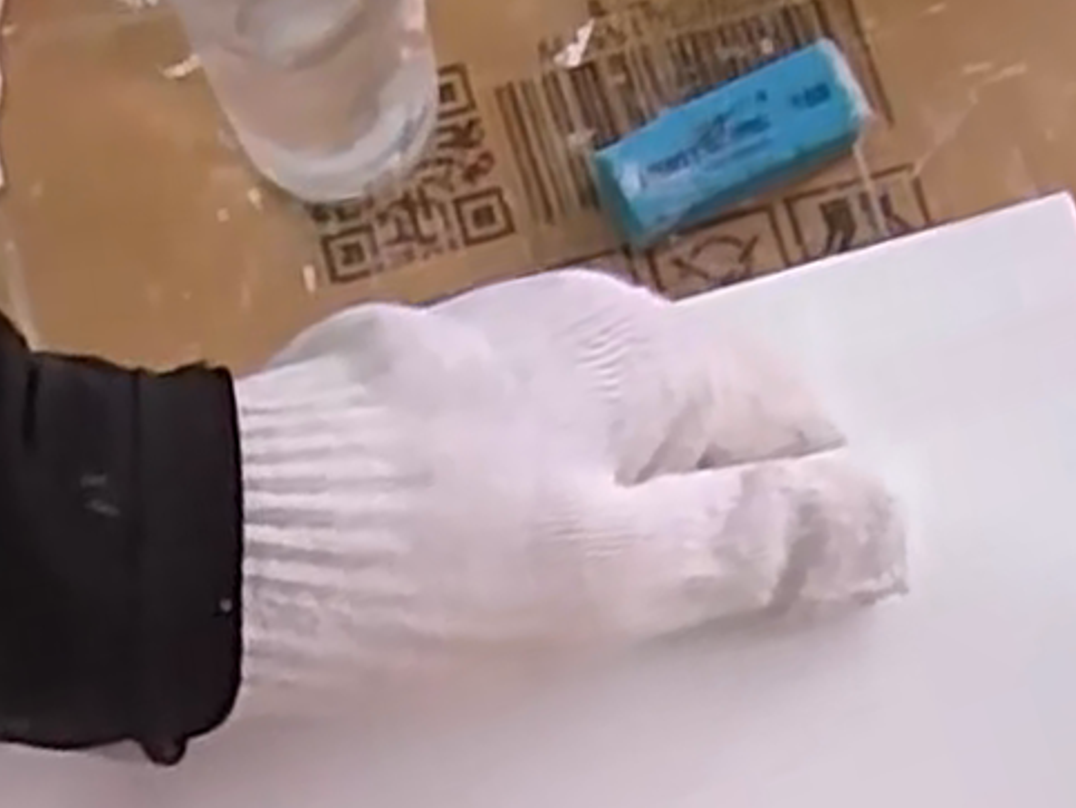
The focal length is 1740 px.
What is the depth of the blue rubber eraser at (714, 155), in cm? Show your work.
Opposite edges: (603, 206), (858, 84)
Real size ≈ 7.4 cm
Apparent size = √((858 − 603)² + (206 − 84)²) = 283 px
Distance = focal length × real size ÷ apparent size = 1740 × 7.4 ÷ 283 = 45.5 cm
